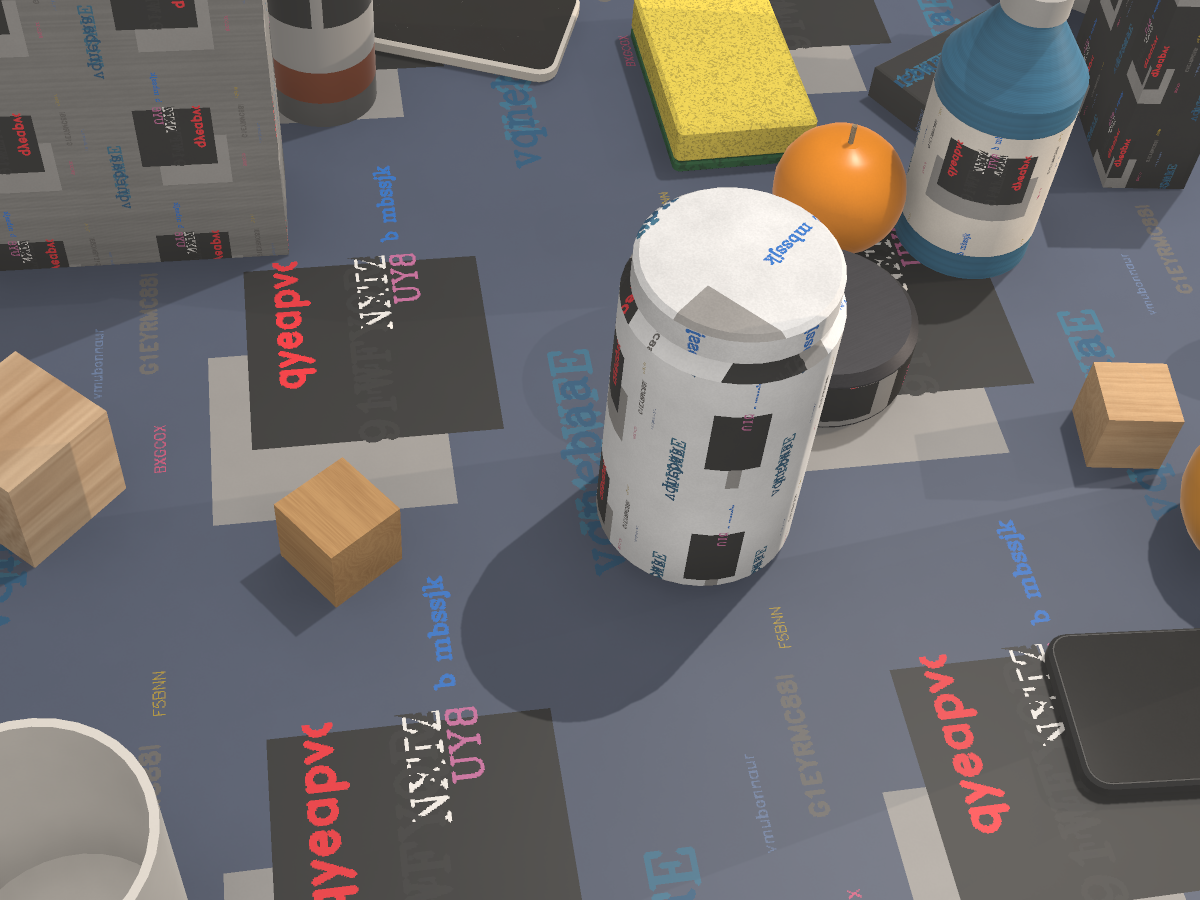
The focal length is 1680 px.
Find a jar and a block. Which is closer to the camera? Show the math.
Jar: at (717, 382), depth ≈ 57.8 cm
Block: at (339, 531), depth ≈ 64.6 cm
Depths: 57.8 < 64.6
Answer: jar
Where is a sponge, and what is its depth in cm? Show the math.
Pixel: (720, 81)
Edge pixels: (651, 99), (790, 54)
Apparent size = √((790 − 651)² + (99 − 54)²) = 146 px
Real size ≈ 7.5 cm
Depth = focal length × real size ÷ apparent size = 1680 × 7.5 ÷ 146 = 86.3 cm
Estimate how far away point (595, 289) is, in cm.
78.2
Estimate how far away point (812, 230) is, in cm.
59.9
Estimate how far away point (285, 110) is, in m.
0.84
